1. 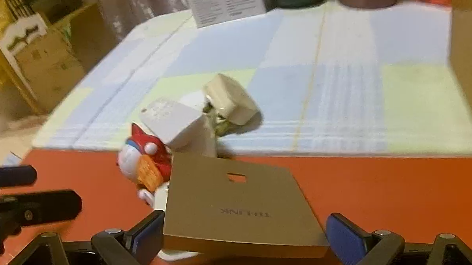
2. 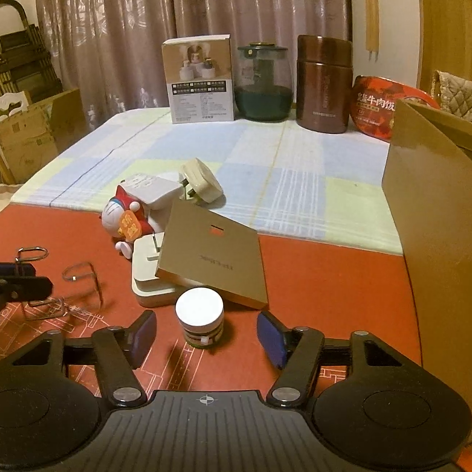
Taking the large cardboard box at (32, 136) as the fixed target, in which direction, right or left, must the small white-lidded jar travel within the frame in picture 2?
left
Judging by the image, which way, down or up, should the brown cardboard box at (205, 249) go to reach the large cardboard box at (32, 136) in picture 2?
up
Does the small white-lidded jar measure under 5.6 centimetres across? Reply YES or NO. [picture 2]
YES.
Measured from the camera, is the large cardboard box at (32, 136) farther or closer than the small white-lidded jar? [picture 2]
farther
